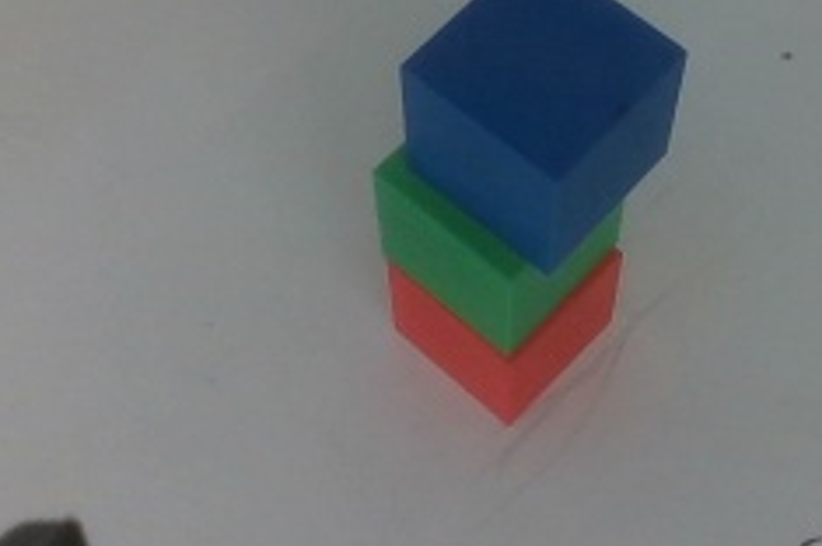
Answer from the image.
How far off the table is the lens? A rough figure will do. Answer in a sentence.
It's 466mm up.
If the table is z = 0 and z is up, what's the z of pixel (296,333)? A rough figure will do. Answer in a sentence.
Its height is 0mm.
